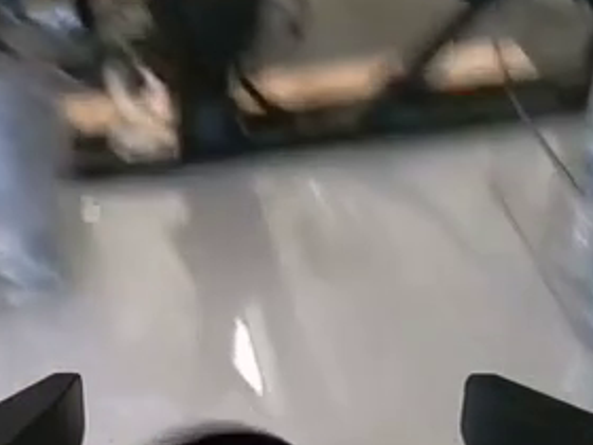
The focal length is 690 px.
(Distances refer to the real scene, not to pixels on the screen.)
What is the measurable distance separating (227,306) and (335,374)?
94 millimetres

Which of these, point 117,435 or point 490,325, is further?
point 490,325

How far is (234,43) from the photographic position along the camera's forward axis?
56.2 centimetres

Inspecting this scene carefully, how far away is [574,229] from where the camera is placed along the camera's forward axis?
468 mm

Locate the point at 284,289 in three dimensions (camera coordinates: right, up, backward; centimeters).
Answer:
(-0.9, -4.6, -47.5)

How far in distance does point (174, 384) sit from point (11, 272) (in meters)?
0.157

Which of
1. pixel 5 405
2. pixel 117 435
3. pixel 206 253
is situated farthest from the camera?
pixel 206 253

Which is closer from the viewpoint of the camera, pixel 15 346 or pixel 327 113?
pixel 15 346

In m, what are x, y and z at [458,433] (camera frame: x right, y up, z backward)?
(0.086, -0.114, -0.371)

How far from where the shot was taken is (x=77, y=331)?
442 mm

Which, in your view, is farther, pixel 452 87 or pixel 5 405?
pixel 452 87

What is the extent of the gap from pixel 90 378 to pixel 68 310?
0.230ft

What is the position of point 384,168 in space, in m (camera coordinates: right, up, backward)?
(0.073, 0.045, -0.605)

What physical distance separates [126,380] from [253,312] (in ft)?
0.316

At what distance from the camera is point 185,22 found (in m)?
0.538

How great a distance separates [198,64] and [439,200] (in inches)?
8.75

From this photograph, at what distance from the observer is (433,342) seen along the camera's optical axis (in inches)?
16.87

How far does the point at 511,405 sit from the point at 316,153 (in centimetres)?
54.2

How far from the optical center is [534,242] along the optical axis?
1.679 ft

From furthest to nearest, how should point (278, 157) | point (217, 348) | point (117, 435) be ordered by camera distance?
point (278, 157) > point (217, 348) > point (117, 435)

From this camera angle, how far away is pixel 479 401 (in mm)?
104

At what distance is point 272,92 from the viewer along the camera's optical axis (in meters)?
0.706

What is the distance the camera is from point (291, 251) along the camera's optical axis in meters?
0.510
